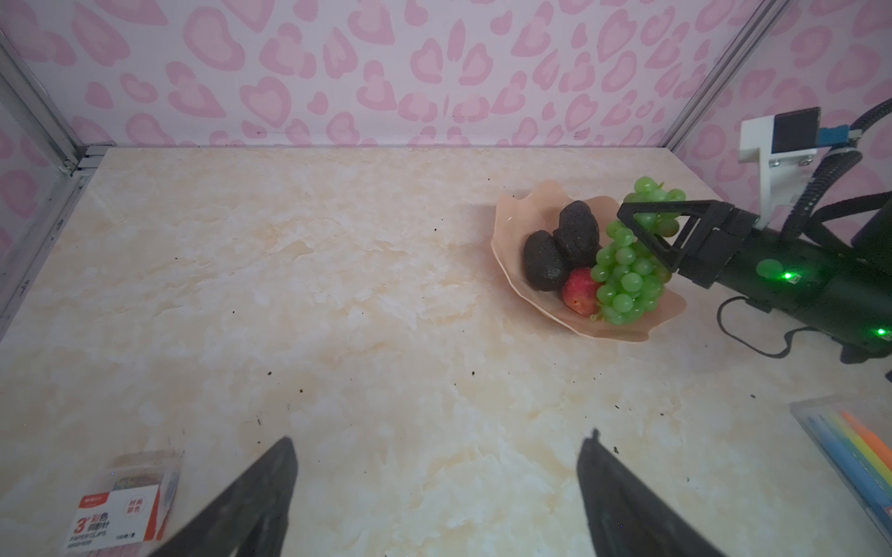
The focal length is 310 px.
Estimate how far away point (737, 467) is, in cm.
33.8
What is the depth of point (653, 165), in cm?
70.0
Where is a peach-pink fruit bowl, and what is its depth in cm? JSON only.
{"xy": [531, 197], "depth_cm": 46.4}
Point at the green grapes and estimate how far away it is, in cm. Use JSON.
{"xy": [625, 280], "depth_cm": 33.3}
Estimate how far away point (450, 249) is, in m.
0.456
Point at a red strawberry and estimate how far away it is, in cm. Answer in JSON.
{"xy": [579, 291], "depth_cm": 38.2}
